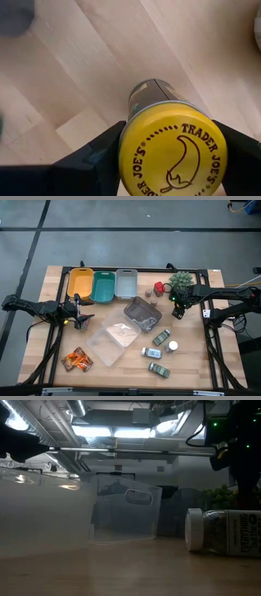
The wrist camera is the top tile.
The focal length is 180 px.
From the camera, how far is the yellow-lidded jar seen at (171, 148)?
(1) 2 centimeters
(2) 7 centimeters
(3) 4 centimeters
(2) 7 centimeters
